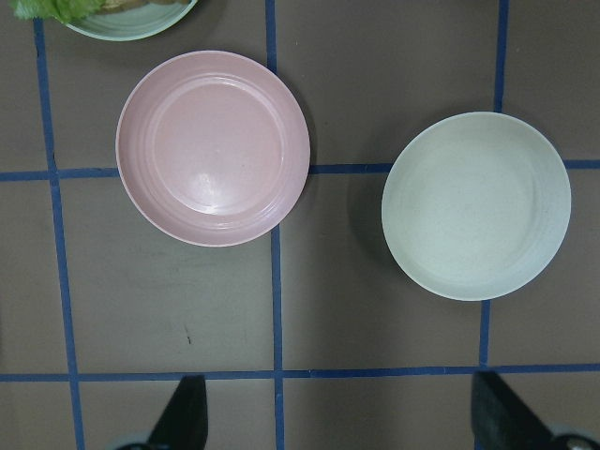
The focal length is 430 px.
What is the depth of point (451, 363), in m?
0.516
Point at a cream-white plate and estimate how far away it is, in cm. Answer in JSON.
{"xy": [474, 204], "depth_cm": 48.0}
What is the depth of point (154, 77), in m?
0.442
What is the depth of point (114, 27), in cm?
44.5
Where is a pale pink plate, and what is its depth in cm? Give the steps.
Pixel: (212, 147)
Edge pixels: (212, 51), (212, 247)
Size in the image = 247 − 51 = 196 px
True size ≈ 20.3 cm
Distance = focal length × true size ÷ size in the image = 430 × 20.3 ÷ 196 = 44.5 cm
